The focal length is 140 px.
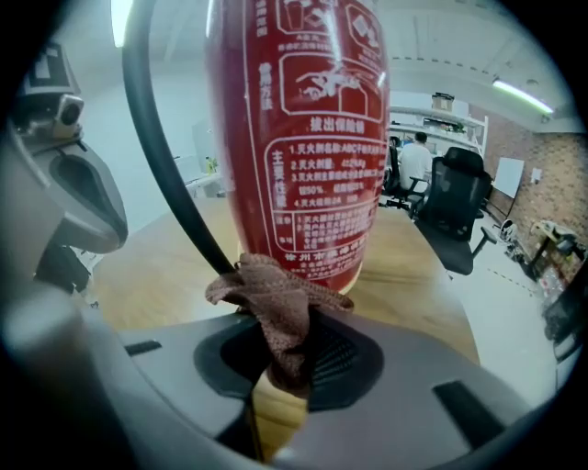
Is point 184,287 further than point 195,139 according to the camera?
No

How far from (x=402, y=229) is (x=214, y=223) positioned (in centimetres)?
52.0

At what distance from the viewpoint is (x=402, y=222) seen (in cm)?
32.7

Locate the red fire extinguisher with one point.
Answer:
[303,137]

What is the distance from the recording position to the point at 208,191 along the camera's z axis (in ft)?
5.748

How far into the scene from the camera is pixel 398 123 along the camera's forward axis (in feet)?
6.497

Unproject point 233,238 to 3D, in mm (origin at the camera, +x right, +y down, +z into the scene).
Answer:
(-137, 12, 306)

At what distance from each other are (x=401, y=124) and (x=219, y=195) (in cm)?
363.6

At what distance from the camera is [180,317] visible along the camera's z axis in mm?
148

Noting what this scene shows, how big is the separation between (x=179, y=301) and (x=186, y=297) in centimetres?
1.4

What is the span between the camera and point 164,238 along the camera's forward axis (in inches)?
12.94

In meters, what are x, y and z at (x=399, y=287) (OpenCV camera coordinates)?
(0.160, 0.083, 0.173)

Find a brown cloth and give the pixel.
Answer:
[275,298]

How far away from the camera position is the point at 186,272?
0.220 m

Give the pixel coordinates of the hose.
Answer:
(169,174)

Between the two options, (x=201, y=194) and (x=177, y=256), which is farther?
(x=201, y=194)

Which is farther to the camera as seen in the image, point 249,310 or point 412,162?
point 412,162

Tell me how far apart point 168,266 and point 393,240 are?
0.491 metres

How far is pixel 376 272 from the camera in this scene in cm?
20.3

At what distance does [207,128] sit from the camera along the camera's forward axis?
1301 millimetres
